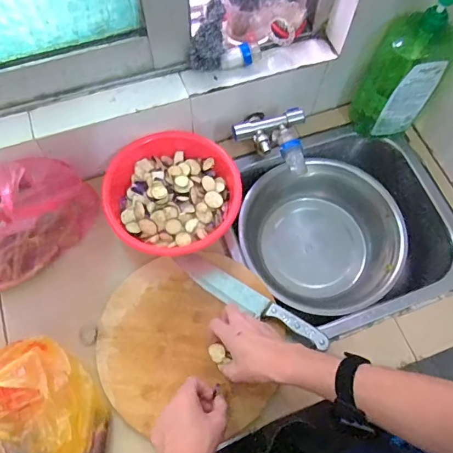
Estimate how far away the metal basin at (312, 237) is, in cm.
83.9
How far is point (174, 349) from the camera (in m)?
0.653
